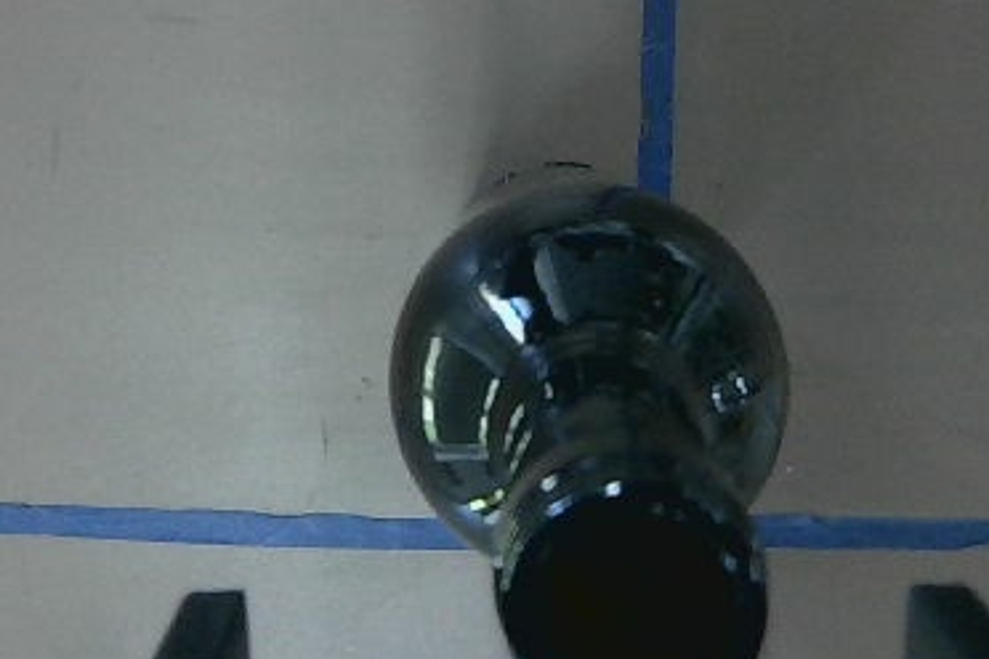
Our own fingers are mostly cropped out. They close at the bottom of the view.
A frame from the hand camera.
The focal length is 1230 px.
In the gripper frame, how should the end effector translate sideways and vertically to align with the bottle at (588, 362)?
0.4cm right, then 3.1cm up.
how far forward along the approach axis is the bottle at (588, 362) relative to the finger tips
1.9cm.
